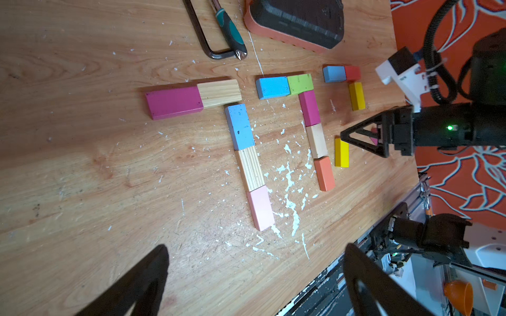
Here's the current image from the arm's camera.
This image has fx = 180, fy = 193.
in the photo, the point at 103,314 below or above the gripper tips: below
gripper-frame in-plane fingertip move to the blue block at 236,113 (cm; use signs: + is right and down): -2.8, -2.0
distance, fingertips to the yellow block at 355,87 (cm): 43.9
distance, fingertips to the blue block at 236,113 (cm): 19.2
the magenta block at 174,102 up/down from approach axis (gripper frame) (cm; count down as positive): -4.2
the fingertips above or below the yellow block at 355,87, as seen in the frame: below
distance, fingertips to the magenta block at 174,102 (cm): 18.7
